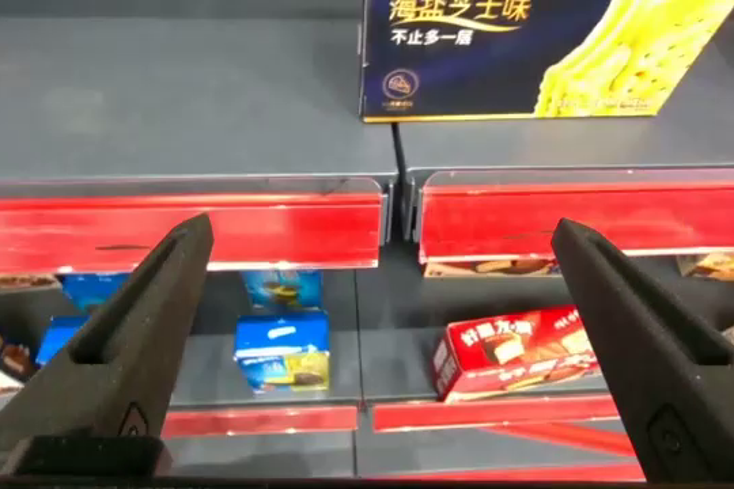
(1) Does the dark blue cracker box at column 282, row 341 fit in 20 centimetres of space side to side? True or false?
Solution: True
(2) For this image, determine the depth of the dark blue cracker box at column 282, row 341. In cm, please. Reply in plain English.
Solution: Estimated at 44.6 centimetres.
